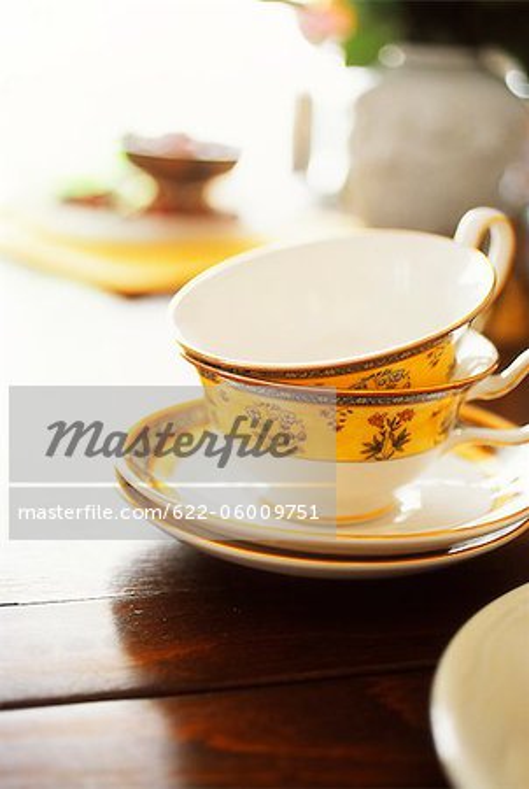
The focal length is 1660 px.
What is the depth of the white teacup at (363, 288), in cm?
76.9
